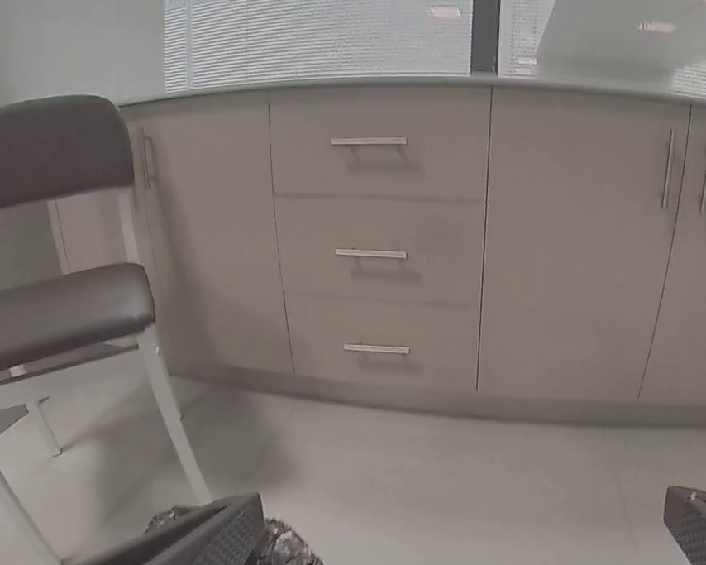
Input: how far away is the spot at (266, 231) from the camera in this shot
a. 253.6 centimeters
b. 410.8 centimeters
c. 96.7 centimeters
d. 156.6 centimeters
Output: c
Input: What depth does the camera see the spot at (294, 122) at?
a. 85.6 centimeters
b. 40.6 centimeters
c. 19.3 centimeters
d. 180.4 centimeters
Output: a
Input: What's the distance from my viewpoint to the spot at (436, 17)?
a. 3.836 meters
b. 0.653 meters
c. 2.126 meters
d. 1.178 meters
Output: d
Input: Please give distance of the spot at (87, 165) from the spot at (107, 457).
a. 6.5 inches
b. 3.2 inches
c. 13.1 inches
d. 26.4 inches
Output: d
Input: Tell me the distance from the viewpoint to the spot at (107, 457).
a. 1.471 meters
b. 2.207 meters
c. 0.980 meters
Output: c
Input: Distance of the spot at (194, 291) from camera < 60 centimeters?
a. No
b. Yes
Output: a
